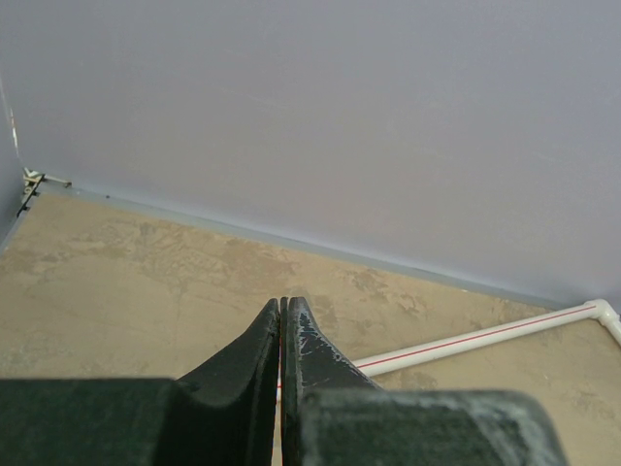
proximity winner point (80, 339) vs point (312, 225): Point (80, 339)
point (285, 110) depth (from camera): 50 cm
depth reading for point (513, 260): 71 cm
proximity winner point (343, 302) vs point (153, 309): Point (153, 309)
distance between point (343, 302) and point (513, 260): 32 cm
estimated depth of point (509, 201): 61 cm
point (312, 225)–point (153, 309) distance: 27 cm
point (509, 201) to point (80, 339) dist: 59 cm
